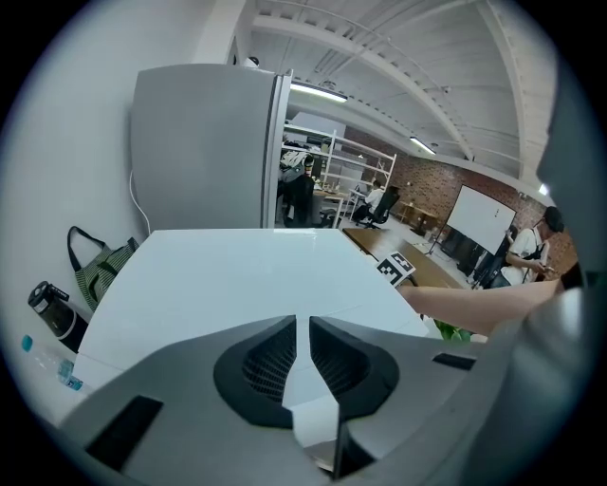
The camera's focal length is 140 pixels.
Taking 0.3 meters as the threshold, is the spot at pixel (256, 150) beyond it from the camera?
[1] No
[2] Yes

[2]

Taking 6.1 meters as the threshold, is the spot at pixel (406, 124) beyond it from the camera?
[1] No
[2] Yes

[1]

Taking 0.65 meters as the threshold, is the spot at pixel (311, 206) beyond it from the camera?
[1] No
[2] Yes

[2]

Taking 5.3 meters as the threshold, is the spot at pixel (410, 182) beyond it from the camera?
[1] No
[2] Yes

[1]

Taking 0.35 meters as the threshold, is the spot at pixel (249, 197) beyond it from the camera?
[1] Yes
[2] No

[1]

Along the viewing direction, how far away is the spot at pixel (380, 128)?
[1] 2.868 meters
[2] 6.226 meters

[1]

